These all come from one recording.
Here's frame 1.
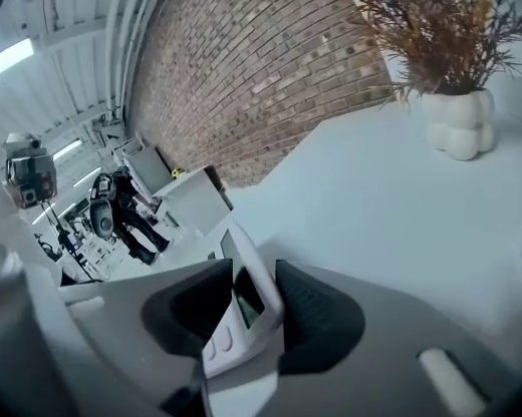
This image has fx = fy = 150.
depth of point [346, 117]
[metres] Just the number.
0.52
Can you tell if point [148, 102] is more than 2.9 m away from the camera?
No
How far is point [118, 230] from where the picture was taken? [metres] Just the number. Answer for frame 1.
1.54
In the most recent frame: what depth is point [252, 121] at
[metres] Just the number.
1.01
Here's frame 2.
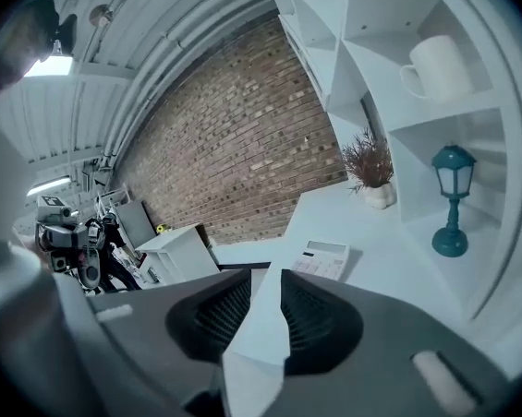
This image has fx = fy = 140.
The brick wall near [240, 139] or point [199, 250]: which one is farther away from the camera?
point [199, 250]
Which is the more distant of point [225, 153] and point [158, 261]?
point [158, 261]
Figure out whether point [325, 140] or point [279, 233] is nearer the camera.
point [325, 140]
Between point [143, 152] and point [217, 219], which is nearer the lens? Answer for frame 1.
point [217, 219]
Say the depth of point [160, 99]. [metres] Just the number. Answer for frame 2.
1.36
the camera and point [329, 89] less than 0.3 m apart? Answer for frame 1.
No
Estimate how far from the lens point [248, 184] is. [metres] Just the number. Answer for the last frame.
1.34
